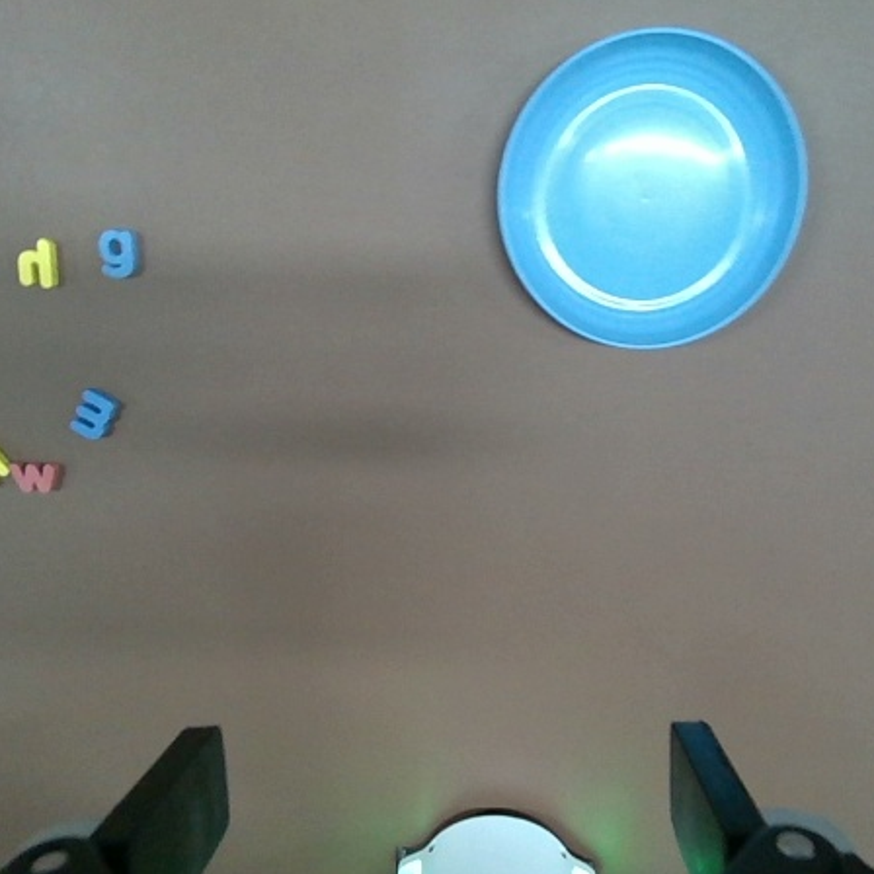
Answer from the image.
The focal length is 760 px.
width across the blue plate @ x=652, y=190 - 20.1 cm
